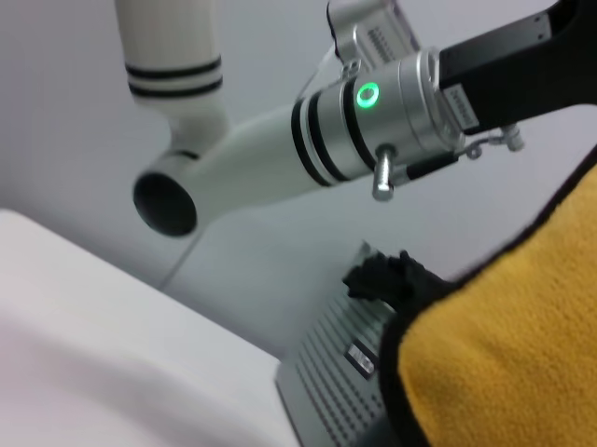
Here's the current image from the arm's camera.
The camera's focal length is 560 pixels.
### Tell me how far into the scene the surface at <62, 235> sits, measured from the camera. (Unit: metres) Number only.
0.683

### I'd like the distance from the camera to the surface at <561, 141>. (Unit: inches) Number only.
31.6

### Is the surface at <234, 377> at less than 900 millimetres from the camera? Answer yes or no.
yes

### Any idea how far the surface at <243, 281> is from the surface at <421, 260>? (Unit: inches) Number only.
10.0

